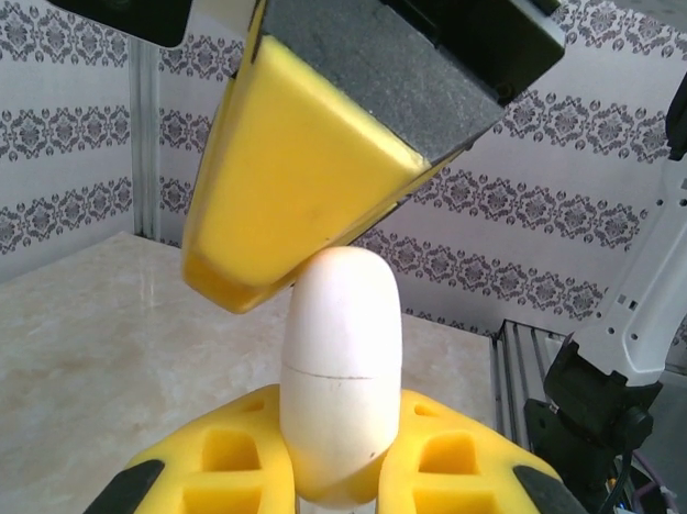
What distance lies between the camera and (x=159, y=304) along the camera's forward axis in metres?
0.63

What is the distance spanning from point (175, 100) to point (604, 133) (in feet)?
2.34

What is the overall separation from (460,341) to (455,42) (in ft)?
2.05

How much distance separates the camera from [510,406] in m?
0.56

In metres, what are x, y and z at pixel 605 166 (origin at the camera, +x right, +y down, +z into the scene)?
(0.383, -0.133, 0.636)

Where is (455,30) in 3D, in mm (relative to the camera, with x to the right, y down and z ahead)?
(26, -53, 101)

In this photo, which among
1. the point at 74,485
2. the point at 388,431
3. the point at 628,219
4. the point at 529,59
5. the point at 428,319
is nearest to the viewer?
the point at 388,431

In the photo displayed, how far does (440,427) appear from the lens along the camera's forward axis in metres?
0.07

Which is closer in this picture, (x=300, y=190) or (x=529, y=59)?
(x=300, y=190)

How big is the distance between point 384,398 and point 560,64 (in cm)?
68.3

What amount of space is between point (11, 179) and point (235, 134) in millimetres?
710

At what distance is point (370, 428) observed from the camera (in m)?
0.07

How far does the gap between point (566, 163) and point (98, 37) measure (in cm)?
76.1

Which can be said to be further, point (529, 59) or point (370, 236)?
point (370, 236)

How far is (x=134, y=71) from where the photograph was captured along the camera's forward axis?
76.5 centimetres

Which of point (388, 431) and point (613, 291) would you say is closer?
point (388, 431)

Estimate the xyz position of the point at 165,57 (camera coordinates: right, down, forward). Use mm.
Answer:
(-320, -359, 765)

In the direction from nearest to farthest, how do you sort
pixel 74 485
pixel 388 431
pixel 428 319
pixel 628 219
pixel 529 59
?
pixel 388 431, pixel 529 59, pixel 74 485, pixel 628 219, pixel 428 319

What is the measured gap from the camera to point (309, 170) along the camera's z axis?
0.236 ft

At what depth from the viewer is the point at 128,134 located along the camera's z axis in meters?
0.80

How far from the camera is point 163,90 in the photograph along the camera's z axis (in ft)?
2.59

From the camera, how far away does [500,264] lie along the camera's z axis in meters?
0.73

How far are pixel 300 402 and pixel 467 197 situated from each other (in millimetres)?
683
